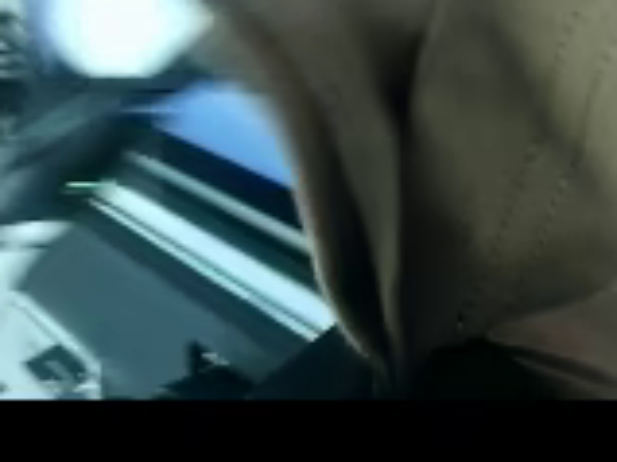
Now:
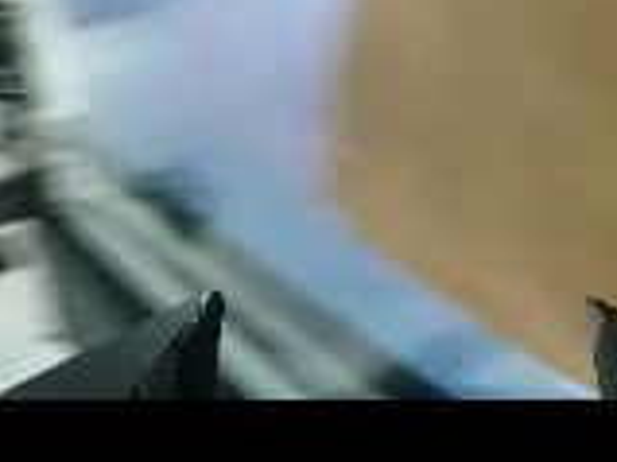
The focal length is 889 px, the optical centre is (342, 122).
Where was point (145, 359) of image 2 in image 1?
on the gripper
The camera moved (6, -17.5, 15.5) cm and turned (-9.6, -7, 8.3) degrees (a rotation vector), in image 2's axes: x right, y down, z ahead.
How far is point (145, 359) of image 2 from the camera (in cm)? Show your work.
In image 1: it moves with the camera, so can't triangulate
Depth: about 15.3 cm
